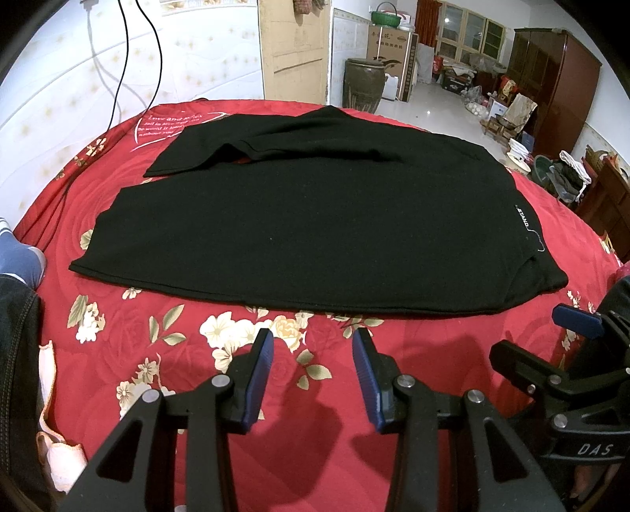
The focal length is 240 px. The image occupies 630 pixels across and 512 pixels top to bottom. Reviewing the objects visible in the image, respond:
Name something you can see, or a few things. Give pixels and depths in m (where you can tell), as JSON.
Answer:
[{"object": "wardrobe", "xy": [551, 86]}, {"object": "brown jar", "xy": [362, 82], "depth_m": 1.415}, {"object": "red flowered bedspread", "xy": [223, 330], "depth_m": 0.174}]

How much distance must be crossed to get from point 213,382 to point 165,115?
0.580m

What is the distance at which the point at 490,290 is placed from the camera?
18.2cm

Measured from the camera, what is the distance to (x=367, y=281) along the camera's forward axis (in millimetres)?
190

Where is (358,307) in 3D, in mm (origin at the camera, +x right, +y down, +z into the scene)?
(36, 28, 181)

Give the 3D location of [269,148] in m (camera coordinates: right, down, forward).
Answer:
(-0.052, -0.152, 0.271)

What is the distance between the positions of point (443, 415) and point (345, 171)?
25.4 cm

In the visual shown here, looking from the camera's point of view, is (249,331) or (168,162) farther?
(168,162)

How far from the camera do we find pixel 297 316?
0.598 feet

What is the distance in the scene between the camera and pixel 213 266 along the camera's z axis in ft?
0.647

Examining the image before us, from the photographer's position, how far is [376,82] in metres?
1.407

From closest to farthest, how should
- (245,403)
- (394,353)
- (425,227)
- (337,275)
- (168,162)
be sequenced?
(245,403)
(394,353)
(337,275)
(425,227)
(168,162)

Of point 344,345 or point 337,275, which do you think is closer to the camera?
point 344,345

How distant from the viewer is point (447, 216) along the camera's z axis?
0.227 metres

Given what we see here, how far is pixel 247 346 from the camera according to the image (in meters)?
0.169

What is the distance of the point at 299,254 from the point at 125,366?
18.5cm

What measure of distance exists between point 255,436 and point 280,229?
172 mm

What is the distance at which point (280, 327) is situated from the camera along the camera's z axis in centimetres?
17.7
